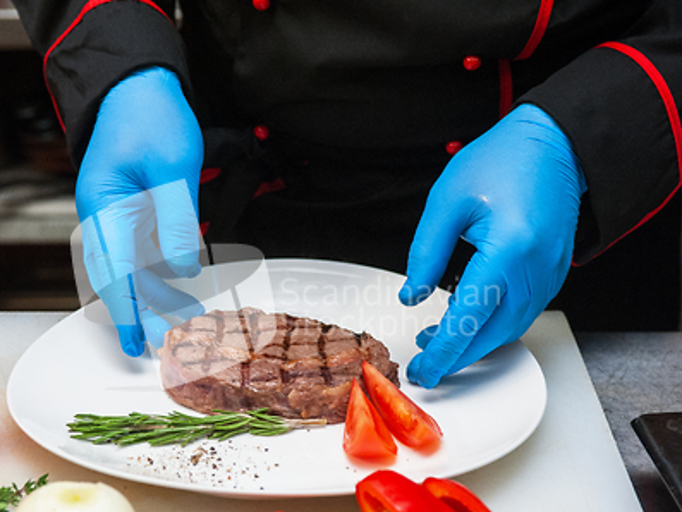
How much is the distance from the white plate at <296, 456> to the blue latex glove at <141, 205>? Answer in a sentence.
I get 176 mm.
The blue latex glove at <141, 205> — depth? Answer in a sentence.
Its depth is about 579 mm.
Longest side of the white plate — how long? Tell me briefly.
Looks like 291 mm.
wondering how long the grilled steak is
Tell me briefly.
Best guess, 130 mm.
